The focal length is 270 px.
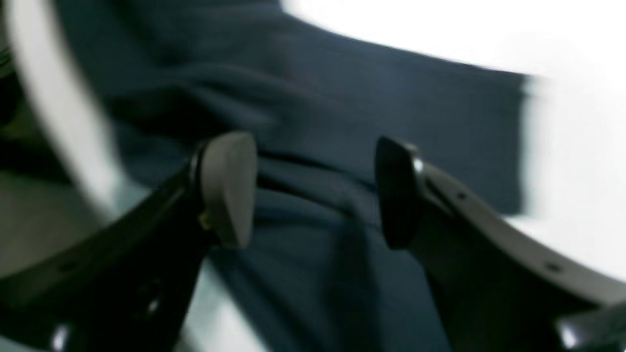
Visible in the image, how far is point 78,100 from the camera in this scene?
0.576ft

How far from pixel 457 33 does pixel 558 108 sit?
89 millimetres

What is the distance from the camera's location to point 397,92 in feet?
0.61

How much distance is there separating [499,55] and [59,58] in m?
0.30

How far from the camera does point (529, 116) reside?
7.30 inches

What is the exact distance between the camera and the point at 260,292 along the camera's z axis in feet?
0.52

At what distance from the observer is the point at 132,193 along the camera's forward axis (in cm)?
16.6

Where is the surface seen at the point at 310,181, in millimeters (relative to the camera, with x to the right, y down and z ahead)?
(-2, 3, 154)

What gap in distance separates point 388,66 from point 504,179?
11.1 centimetres

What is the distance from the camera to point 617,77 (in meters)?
0.19

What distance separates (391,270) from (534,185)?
0.379 ft

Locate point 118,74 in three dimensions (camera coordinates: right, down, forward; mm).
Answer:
(-132, -69, 180)

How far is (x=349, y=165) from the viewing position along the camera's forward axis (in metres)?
0.16

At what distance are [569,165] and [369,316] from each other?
172mm

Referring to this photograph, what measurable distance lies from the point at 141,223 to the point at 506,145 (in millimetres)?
214

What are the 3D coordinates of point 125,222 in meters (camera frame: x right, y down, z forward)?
(-0.046, 0.011, 0.065)

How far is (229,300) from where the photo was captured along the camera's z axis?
0.16 m

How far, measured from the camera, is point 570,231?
176 millimetres
